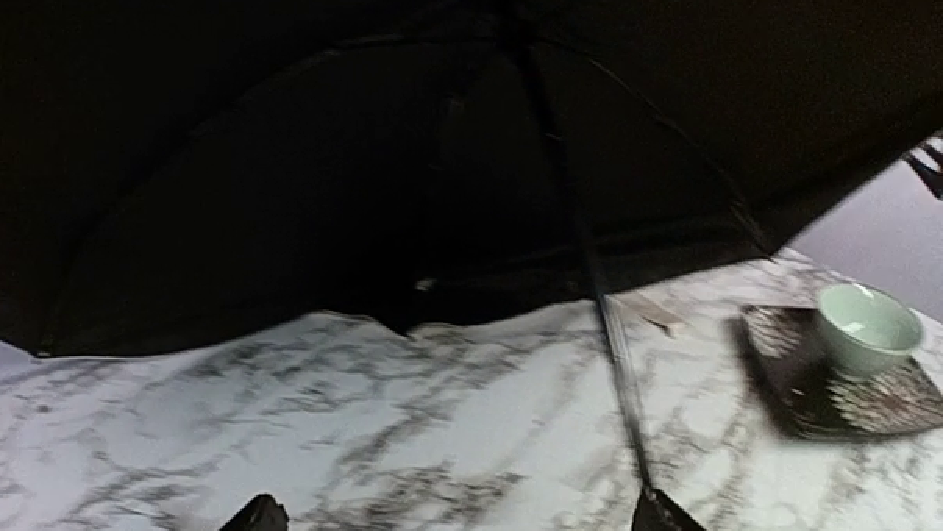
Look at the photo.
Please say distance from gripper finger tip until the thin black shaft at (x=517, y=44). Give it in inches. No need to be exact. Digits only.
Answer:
8
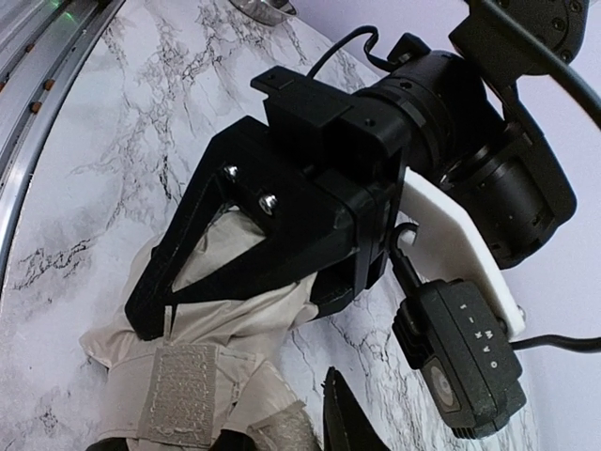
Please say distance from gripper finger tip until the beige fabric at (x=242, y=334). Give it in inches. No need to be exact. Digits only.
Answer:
1
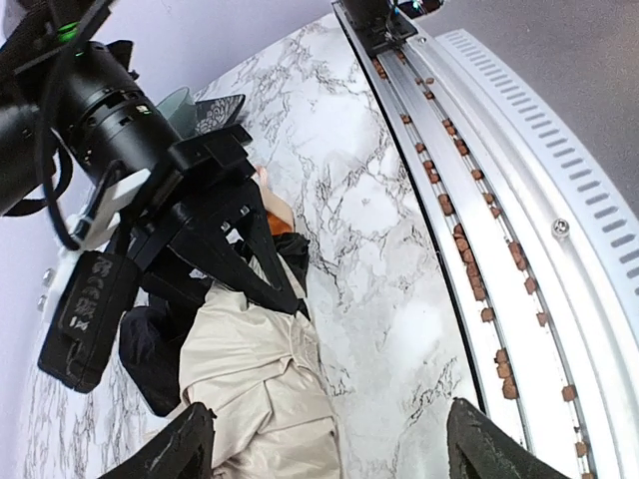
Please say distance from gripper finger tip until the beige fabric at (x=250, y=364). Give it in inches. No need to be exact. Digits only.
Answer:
2
